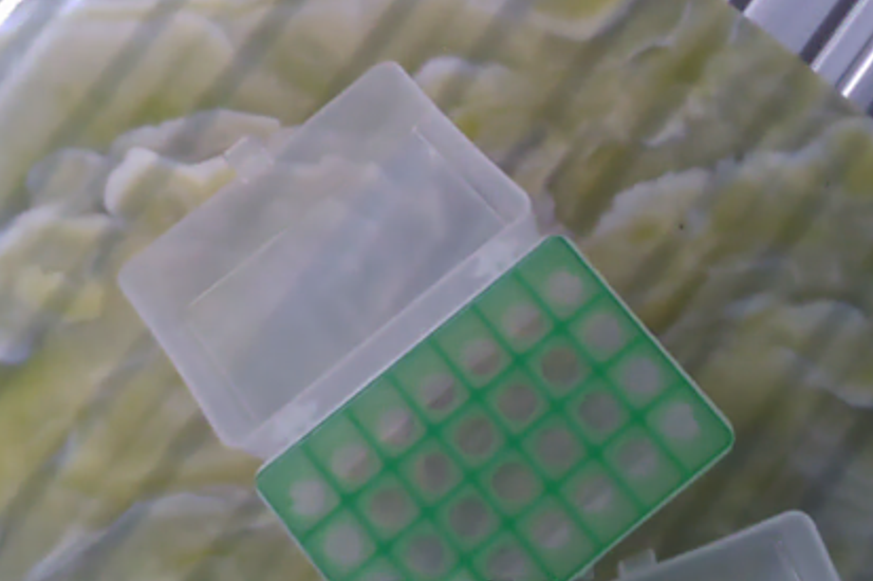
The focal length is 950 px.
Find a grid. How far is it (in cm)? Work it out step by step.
Position in the image: (533, 429)
Edge pixels: (407, 353), (583, 570)
Apparent span = sqrt((583 - 407)^2 + (570 - 353)^2) = 279 px
Physical span ≈ 8.4 cm
Distance from the camera = focal length * physical span / apparent span = 950 * 8.4 / 279 = 28.6 cm
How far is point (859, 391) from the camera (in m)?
0.43
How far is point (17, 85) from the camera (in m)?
0.41
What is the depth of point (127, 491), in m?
0.41
